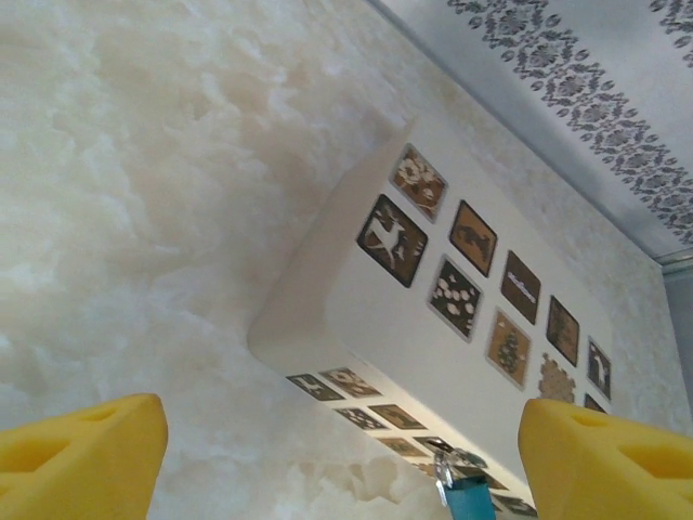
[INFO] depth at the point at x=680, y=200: 65.8 centimeters
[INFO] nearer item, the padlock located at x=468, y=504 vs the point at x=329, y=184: the padlock located at x=468, y=504
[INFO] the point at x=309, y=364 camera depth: 22.1 centimeters
